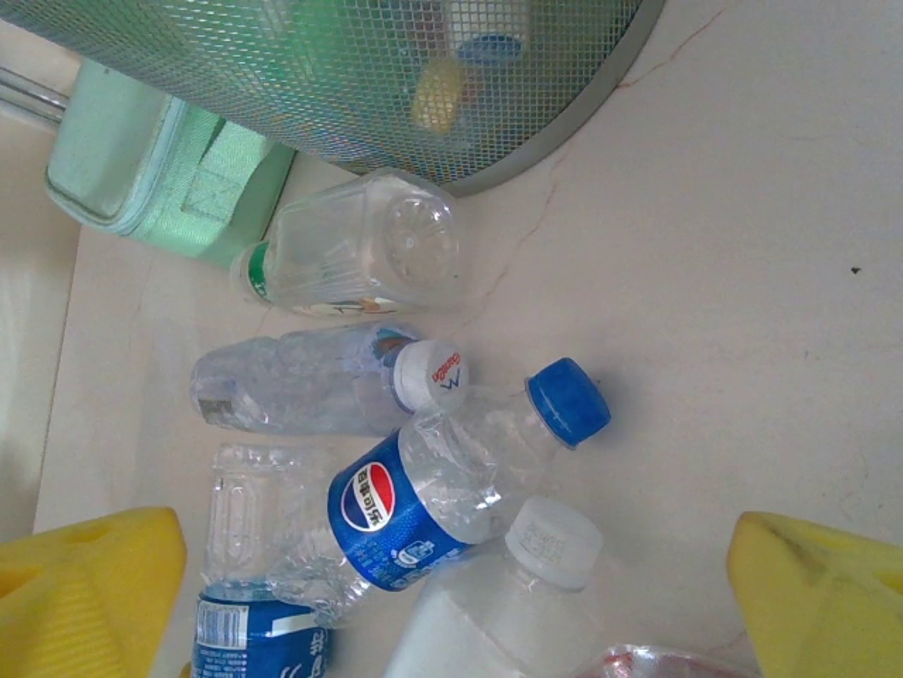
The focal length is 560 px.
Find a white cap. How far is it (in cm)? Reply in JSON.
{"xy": [553, 540], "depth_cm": 18.3}
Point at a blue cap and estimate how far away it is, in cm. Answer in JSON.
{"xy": [569, 401], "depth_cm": 19.8}
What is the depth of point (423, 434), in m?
0.212
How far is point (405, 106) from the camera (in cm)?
21.3
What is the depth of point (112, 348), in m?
0.539
